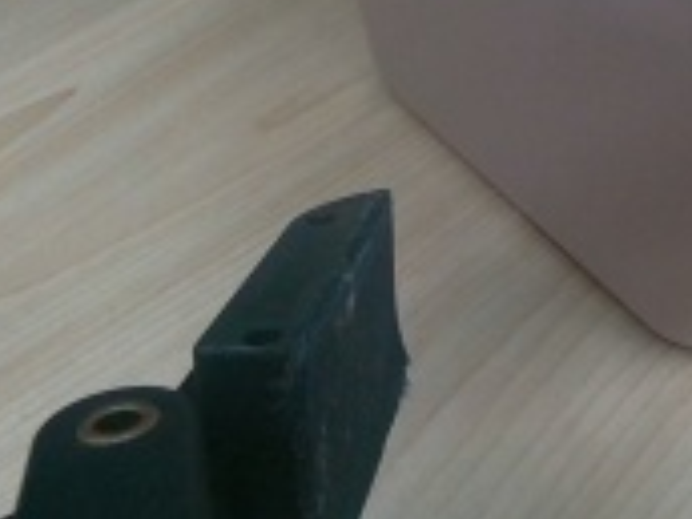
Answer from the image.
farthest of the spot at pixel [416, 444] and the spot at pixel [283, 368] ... spot at pixel [416, 444]
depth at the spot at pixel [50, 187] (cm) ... 28.0
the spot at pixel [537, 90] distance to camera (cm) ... 18.7
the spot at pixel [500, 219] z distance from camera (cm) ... 24.4
